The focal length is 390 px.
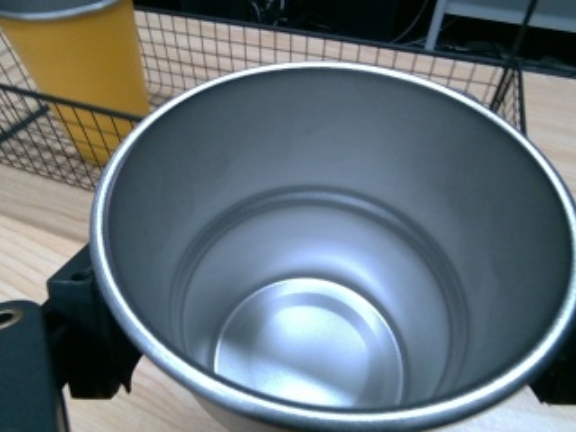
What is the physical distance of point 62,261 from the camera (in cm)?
23.1

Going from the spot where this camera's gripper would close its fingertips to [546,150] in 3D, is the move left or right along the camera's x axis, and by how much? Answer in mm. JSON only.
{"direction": "right", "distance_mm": 197}

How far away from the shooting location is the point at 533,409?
179 mm

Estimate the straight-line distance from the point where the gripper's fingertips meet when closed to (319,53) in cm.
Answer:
36.3

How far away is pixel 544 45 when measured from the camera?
1830mm

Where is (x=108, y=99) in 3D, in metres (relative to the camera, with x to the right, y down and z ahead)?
(-0.117, -0.076, 0.252)

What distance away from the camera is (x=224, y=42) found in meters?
0.441

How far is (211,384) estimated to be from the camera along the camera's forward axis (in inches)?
1.86

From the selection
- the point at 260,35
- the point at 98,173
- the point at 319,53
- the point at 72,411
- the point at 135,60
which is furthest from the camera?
the point at 260,35

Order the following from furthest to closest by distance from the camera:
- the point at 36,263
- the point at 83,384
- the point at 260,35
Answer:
the point at 260,35 → the point at 36,263 → the point at 83,384

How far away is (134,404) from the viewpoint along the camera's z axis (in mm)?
178

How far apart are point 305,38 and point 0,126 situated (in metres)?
0.316

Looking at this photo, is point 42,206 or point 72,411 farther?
point 42,206

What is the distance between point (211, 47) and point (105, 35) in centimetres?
22.5

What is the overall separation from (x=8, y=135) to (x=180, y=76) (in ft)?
0.525

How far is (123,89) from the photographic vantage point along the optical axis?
10.08 inches

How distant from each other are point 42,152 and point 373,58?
12.90 inches

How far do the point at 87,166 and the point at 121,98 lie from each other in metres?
0.067

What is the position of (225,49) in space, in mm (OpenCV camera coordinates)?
(-68, -183, 427)

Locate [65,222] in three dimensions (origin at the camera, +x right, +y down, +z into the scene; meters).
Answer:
(-0.146, 0.004, 0.253)

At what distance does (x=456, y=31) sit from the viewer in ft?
6.313

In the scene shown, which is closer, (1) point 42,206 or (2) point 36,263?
(2) point 36,263

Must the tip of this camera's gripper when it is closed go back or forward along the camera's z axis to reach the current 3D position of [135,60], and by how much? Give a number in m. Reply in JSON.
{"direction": "forward", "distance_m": 0.147}

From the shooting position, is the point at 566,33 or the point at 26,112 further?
the point at 566,33

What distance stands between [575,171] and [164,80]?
361 mm

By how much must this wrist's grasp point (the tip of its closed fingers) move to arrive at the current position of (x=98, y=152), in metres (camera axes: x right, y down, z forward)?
(-0.143, -0.052, 0.165)

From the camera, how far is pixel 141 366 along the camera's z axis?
0.190 meters
